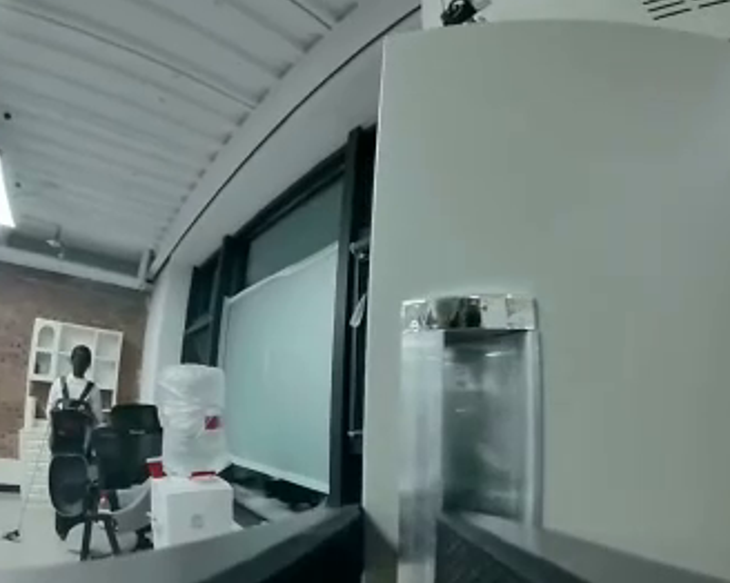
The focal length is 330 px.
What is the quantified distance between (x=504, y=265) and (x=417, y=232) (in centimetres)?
3.4

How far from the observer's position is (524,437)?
3.72 inches

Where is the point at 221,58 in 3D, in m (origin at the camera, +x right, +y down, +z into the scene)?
(-0.802, -1.300, 1.686)

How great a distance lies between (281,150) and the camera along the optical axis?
2.022m

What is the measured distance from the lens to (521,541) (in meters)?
0.070

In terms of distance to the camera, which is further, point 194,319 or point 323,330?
point 194,319

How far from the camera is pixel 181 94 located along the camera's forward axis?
189.0 centimetres

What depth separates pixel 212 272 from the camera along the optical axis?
3.288m

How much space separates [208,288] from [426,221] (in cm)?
354.8

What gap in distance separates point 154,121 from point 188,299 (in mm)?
2005

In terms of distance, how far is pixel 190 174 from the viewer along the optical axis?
2658 mm

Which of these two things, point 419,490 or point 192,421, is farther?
point 192,421

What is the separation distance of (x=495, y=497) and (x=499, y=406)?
0.031 m

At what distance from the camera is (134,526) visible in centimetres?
127.5

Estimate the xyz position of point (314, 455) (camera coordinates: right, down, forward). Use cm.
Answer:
(-25.5, 77.9, 149.7)

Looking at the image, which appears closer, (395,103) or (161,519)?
(395,103)

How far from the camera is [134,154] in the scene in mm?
2346

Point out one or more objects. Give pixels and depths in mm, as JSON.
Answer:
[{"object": "latch plate", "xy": [466, 412], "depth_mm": 102}]
